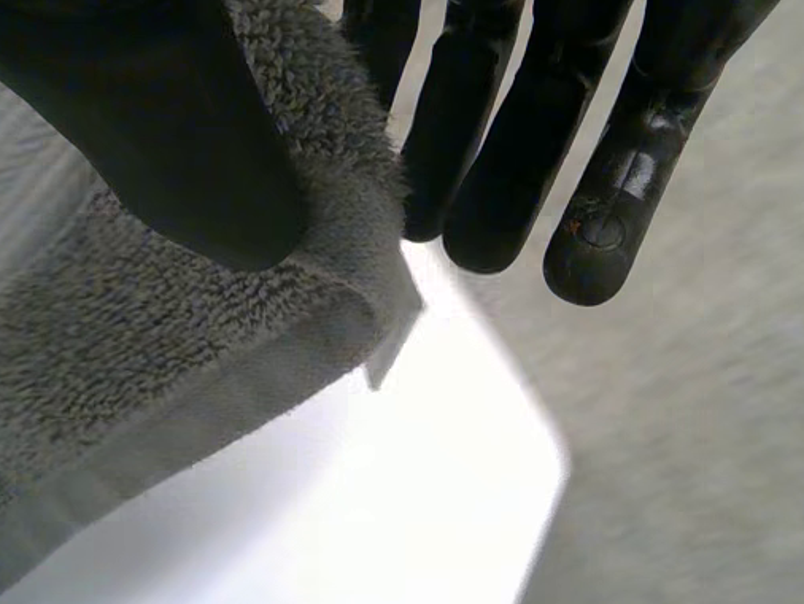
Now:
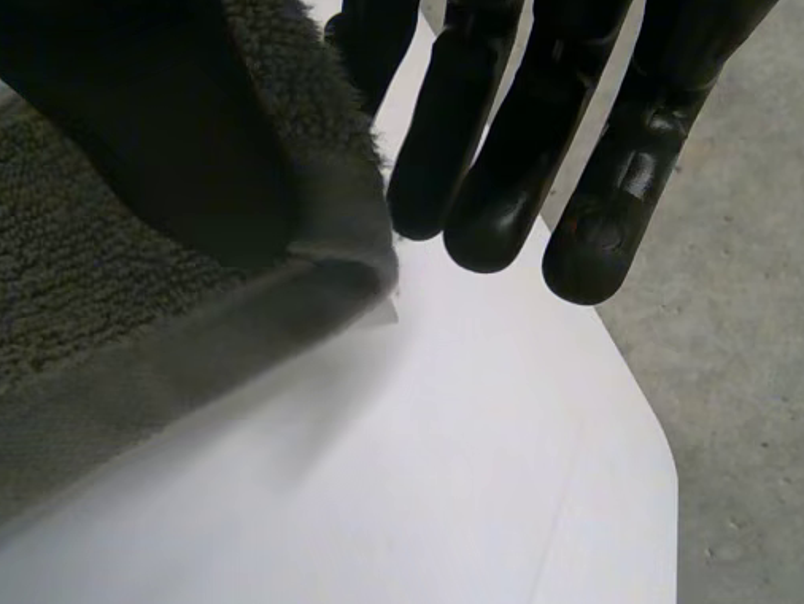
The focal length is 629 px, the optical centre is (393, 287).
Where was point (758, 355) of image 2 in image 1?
[617, 383]
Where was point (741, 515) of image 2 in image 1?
[621, 501]
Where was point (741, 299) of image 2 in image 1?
[600, 344]
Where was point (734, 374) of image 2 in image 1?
[603, 397]
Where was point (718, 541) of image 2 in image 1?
[608, 521]
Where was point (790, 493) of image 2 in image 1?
[651, 483]
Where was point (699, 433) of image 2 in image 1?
[585, 441]
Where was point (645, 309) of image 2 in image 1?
[538, 352]
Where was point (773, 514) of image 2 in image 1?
[642, 499]
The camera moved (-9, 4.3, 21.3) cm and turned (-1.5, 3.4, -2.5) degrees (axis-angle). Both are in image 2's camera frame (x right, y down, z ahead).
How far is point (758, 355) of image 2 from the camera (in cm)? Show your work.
In image 1: (617, 383)
Lens distortion: small
With the camera's turn undone = (617, 383) rotated by (1.5, -3.4, 2.5) degrees = (571, 373)
Shift in x = 571 - 758 = -187 px
Pixels from centre = 571 - 393 = 178 px
Depth = (focal length · move right - pixels from centre · move ahead) / shift = (629 · (-9) - 178 · 21.3) / (-187) = (-5661 - 3791.4) / (-187) = -9452.4 / (-187) = 50.5 cm
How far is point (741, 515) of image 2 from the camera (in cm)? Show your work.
In image 1: (621, 501)
Lens distortion: small
With the camera's turn undone = (621, 501) rotated by (1.5, -3.4, 2.5) degrees = (569, 488)
Shift in x = 569 - 741 = -172 px
Pixels from centre = 569 - 393 = 176 px
Depth = (focal length · move right - pixels from centre · move ahead) / shift = (629 · (-9) - 176 · 21.3) / (-172) = (-5661 - 3748.8) / (-172) = -9409.8 / (-172) = 54.7 cm
